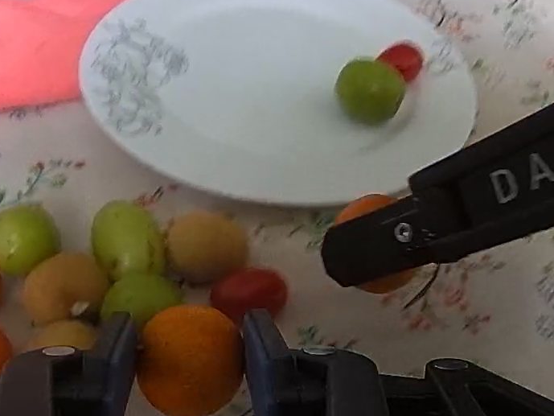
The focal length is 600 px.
**Cropping slivers off the image's upper edge, which object is lost sooner, the small red tomato at column 244, row 290 or the green fruit at column 370, row 87?**
The green fruit.

**In this photo, which edge of the small red tomato at column 244, row 290 faces toward the green fruit at column 370, row 87: left or right?**
Right.

**Suppose this photo were printed on window glass so it reads correctly from indoors. Seen from outdoors, is the small red tomato at column 244, row 290 to the right or left of the green fruit at column 370, row 87?**
Right.

